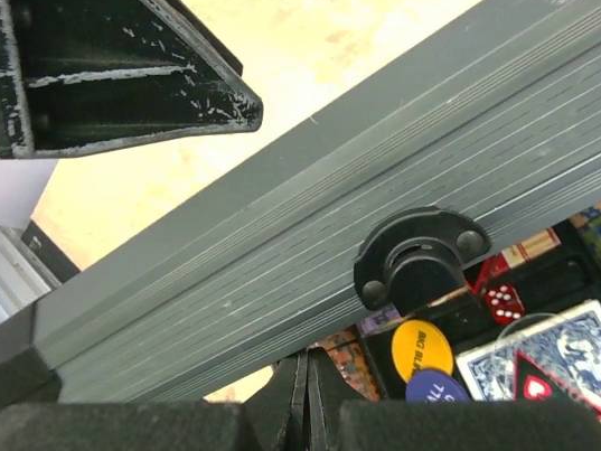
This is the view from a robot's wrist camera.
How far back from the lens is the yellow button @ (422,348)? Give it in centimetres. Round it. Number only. 32
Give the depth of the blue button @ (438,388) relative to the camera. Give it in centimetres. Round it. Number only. 30
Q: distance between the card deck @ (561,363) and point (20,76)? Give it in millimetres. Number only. 291
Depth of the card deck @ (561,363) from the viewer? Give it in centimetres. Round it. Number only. 27
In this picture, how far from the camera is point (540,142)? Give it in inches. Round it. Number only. 5
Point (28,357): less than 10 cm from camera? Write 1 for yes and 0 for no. 0
